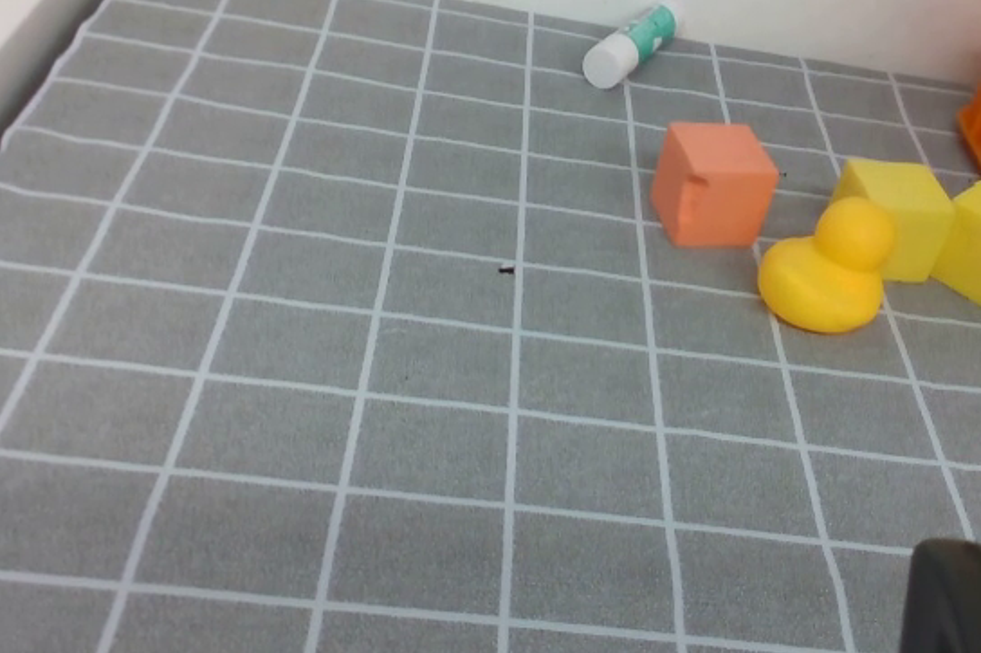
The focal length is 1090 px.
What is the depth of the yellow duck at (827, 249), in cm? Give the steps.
Physical size ≈ 5.3 cm
Edge pixels: (810, 330), (839, 200)
Size in pixels = √((839 − 810)² + (330 − 200)²) = 133 px
Depth = focal length × physical size ÷ size in pixels = 1090 × 5.3 ÷ 133 = 43.4 cm
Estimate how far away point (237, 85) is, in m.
0.486
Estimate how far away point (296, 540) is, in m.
0.311
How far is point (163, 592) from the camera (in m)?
0.291
